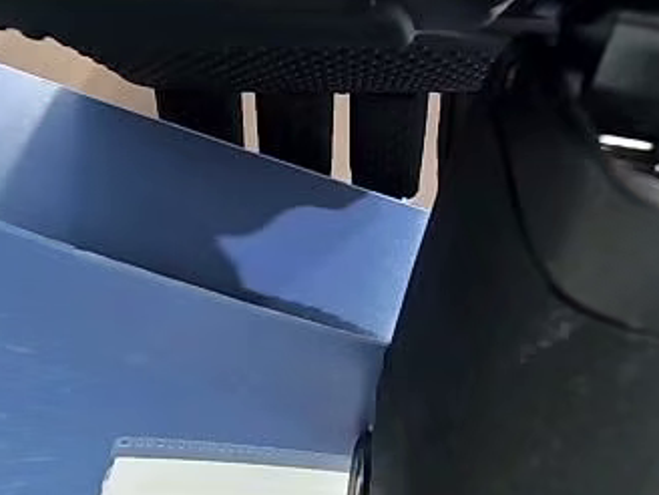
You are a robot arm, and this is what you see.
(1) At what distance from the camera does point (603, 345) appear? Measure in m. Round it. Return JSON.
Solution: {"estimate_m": 0.06}
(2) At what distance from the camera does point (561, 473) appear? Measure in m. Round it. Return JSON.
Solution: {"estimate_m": 0.07}
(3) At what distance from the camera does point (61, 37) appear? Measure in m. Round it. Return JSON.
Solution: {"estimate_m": 0.06}
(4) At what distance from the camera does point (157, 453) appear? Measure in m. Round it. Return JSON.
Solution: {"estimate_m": 0.12}
